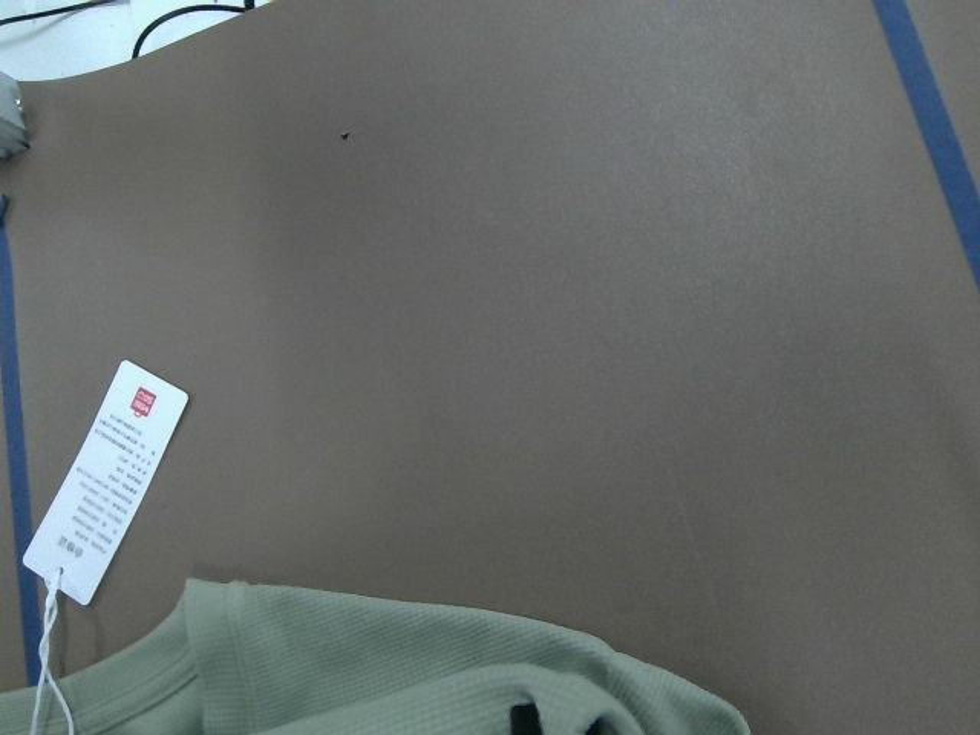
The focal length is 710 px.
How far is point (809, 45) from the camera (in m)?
0.263
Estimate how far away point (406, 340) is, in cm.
28.5
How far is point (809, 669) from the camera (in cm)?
23.1
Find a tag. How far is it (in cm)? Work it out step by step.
Position in the image: (80, 535)
Edges: (62, 568), (158, 378)
Apparent span = sqrt((158 - 62)**2 + (568 - 378)**2) = 213 px
Actual span ~ 9.3 cm
Distance = focal length * actual span / apparent span = 710 * 9.3 / 213 = 31.0 cm
